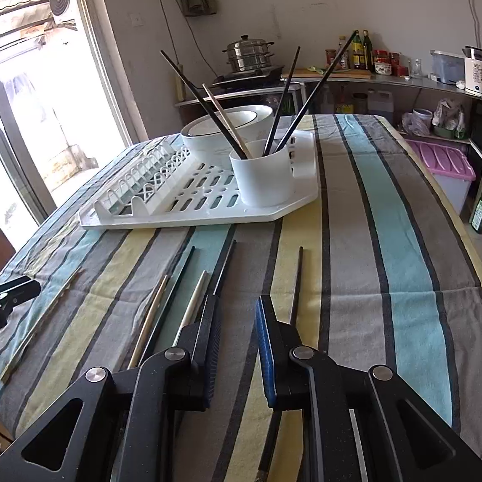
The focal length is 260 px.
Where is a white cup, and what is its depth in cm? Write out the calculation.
Position in the image: (264, 179)
Edge pixels: (236, 180), (290, 166)
Size in the image = √((290 − 236)² + (180 − 166)²) = 56 px
Actual size ≈ 6.4 cm
Depth = focal length × actual size / size in the image = 260 × 6.4 / 56 = 29.7 cm
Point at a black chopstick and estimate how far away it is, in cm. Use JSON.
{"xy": [211, 113], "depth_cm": 28.5}
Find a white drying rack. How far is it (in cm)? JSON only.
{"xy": [164, 188], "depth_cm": 38.4}
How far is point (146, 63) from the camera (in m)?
1.106
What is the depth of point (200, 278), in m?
0.245
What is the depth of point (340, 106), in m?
1.287
